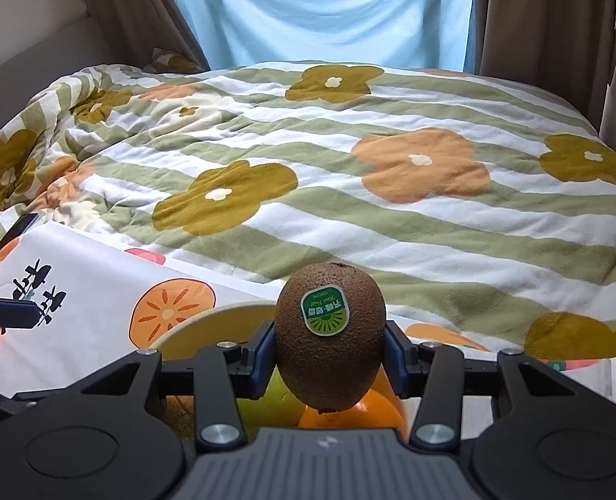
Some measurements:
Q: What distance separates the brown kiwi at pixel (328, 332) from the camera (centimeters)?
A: Around 12.3 cm.
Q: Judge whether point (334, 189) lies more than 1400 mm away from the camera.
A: No.
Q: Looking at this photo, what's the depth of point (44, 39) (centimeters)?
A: Around 106.4 cm.
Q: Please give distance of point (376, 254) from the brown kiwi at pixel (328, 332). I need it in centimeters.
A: Around 45.4 cm.
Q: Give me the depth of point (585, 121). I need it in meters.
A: Around 0.778 m.
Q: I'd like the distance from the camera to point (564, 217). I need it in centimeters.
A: Around 52.9 cm.
